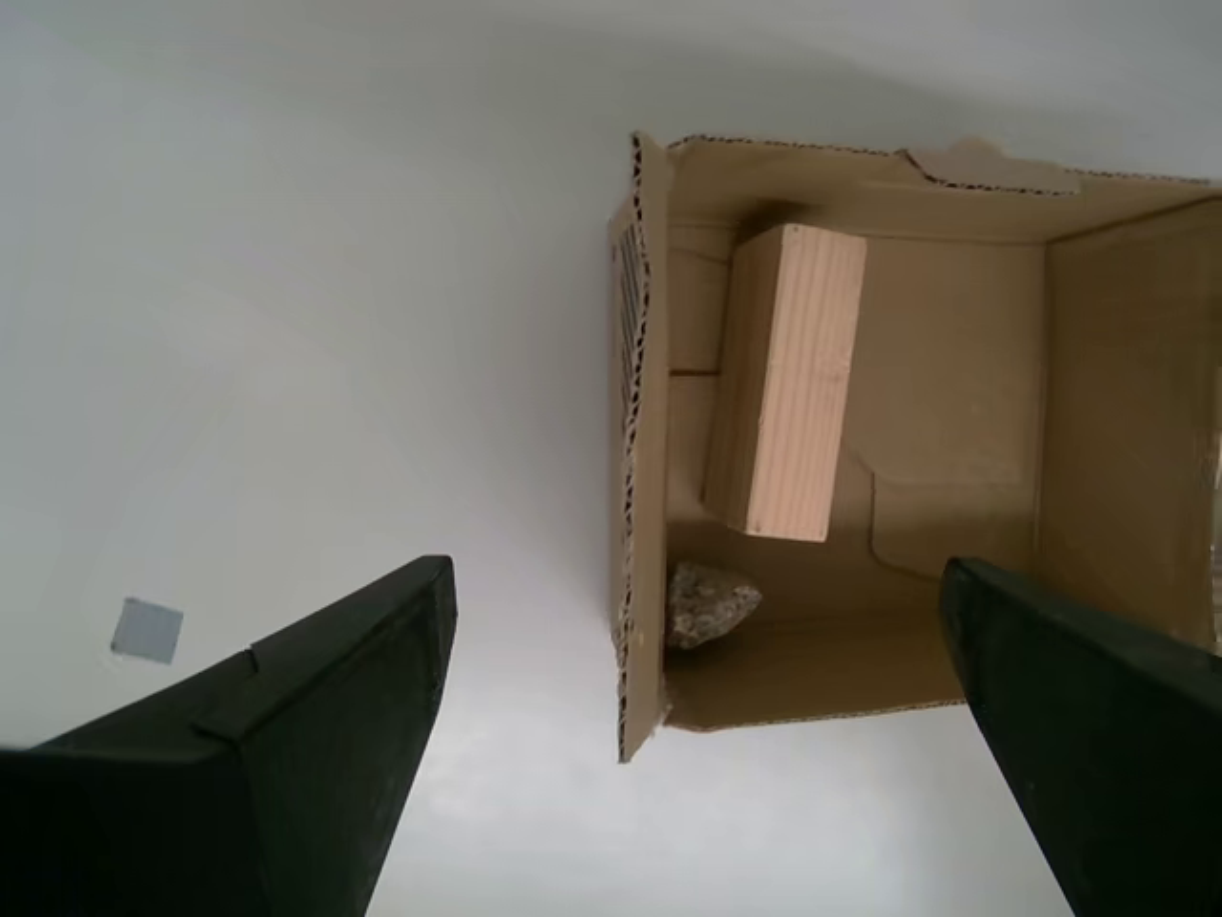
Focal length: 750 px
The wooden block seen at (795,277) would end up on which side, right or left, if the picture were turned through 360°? Right
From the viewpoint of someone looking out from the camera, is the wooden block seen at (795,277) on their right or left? Right
